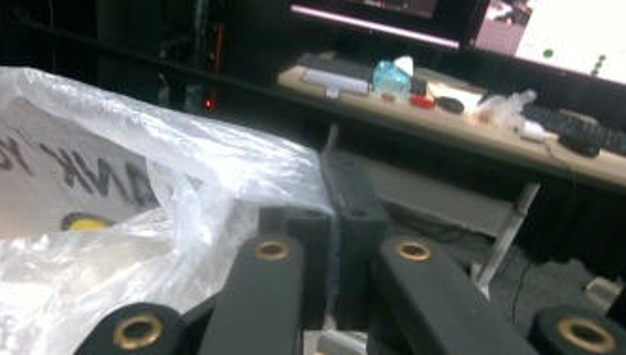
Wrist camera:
Question: Between the surface at (300, 63) and the surface at (609, 212), which is nearer the lens?
Answer: the surface at (300, 63)

Question: Which of the surface at (396, 146) and the surface at (240, 318) is the camera farther from?
Answer: the surface at (396, 146)

Question: How far would I have to move to get from the surface at (240, 318) to the surface at (300, 63) in a straight line (feet)?
Answer: 4.4 ft

